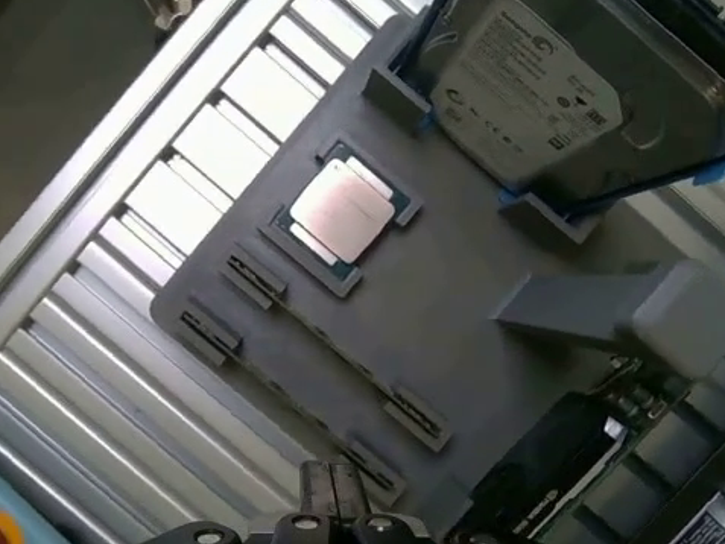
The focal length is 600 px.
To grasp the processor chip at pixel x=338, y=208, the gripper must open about 43mm.
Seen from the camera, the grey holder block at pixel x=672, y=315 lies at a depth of 176mm.
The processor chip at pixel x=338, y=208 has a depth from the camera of 300mm.
